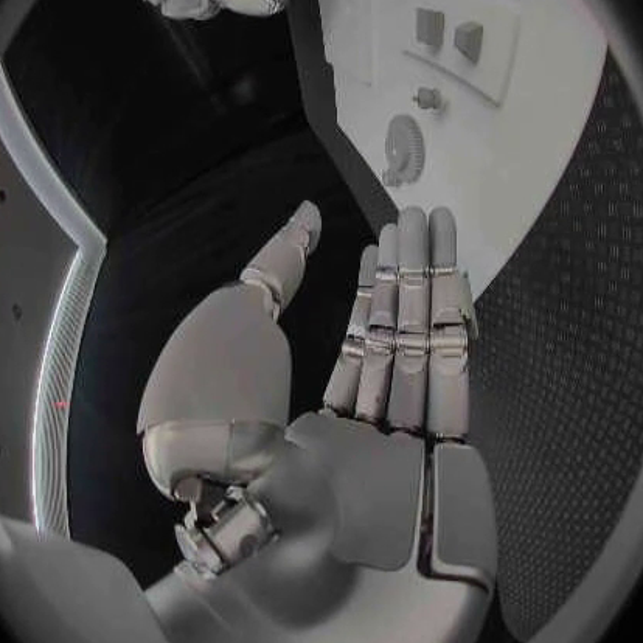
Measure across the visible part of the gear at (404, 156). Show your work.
Actual span ≈ 6.5 cm
Opposite edges: (402, 185), (407, 115)
Span in pixels = √((407 − 402)² + (185 − 115)²) = 70 px
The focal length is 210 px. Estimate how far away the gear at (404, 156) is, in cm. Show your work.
Depth = focal length × actual span / span in pixels = 210 × 6.5 / 70 = 19.5 cm
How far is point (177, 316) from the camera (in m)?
0.849
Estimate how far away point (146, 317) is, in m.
0.872
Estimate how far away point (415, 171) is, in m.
0.196
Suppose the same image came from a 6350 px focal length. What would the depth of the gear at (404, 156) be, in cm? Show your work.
Depth = focal length × actual span / span in pixels = 6350 × 6.5 / 70 = 589.6 cm
